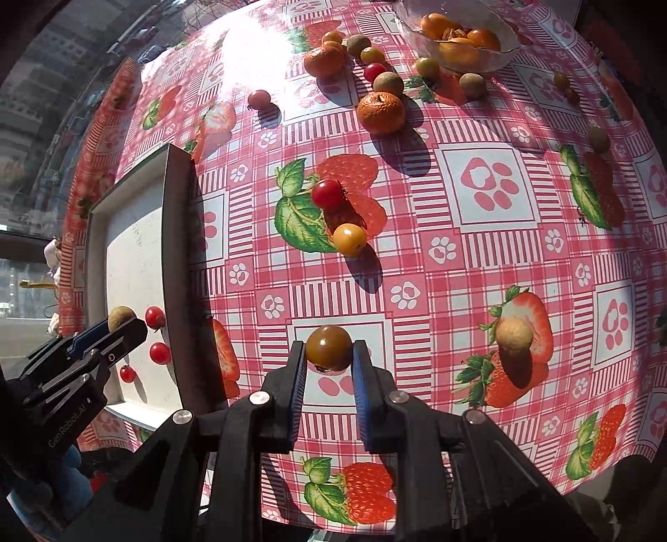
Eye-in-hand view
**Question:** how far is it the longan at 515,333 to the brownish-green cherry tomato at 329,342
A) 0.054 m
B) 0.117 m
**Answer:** B) 0.117 m

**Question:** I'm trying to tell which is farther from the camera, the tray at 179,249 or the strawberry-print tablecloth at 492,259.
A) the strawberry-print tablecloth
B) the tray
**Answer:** B) the tray

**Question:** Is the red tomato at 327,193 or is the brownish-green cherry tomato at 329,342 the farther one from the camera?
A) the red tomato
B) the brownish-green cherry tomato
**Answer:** A) the red tomato

